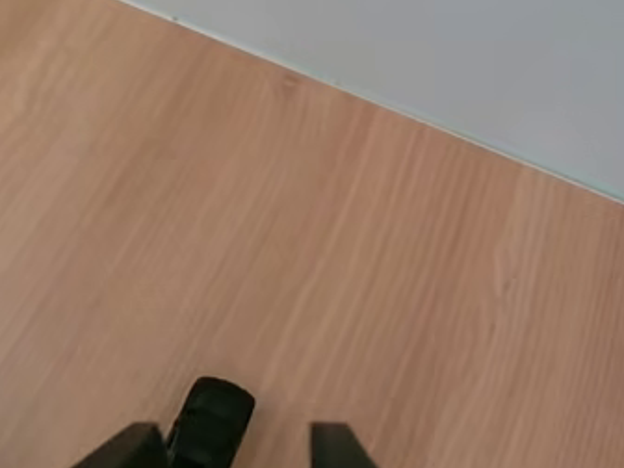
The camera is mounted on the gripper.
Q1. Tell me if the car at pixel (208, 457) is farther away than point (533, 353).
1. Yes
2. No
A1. 2

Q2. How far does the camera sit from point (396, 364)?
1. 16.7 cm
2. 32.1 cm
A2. 2

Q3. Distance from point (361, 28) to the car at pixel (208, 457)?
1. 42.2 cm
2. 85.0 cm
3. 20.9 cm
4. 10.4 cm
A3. 3

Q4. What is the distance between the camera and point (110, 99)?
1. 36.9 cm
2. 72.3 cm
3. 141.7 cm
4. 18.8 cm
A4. 1

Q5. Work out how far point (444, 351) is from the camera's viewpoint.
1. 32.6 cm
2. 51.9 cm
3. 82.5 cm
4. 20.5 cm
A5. 1

